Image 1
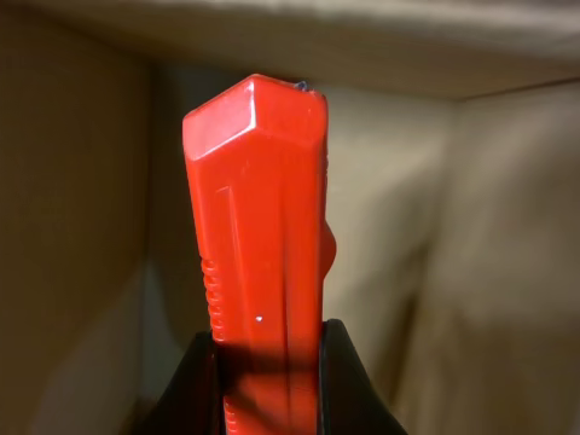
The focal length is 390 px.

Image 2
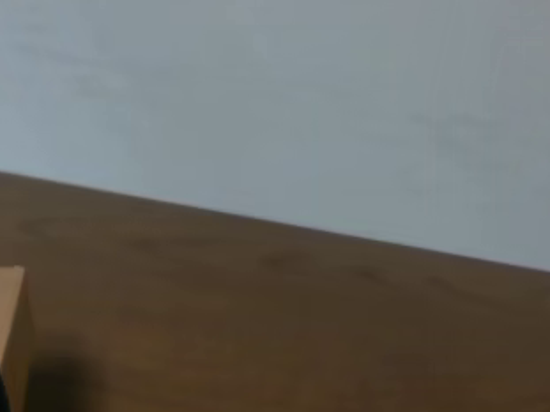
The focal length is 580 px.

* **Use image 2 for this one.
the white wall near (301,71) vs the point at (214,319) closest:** point at (214,319)
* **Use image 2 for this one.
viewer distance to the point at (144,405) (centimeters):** 36.8
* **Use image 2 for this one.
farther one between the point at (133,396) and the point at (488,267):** point at (488,267)
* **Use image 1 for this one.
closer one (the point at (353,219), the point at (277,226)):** point at (277,226)
